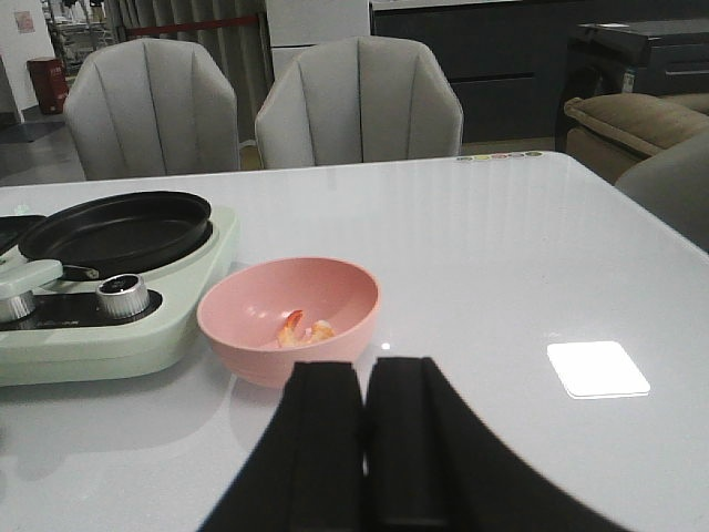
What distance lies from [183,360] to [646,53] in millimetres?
1659

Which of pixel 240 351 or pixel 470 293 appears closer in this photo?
pixel 240 351

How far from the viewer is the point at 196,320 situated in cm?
40.1

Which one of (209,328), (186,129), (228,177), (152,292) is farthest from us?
(186,129)

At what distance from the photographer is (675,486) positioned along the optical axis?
11.88 inches

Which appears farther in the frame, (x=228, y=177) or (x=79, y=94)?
(x=79, y=94)

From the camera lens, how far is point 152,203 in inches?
22.27

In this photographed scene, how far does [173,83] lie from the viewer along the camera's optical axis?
168.3 cm

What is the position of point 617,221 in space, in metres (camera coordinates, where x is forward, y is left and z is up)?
(0.628, -0.304, 0.037)

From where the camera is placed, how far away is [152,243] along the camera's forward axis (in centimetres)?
50.9

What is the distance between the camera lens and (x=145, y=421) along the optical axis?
1.232 ft

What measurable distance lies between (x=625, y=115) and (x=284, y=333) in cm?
128.5

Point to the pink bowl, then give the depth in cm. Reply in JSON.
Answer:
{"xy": [290, 316], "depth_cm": 44.8}

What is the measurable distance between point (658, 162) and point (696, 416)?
1.427 ft

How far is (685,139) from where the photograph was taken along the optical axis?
118.6 centimetres

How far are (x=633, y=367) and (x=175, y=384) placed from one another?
0.334 metres

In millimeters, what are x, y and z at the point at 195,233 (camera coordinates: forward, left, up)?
(474, 135, 17)

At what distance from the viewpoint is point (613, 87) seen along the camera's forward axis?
175.0cm
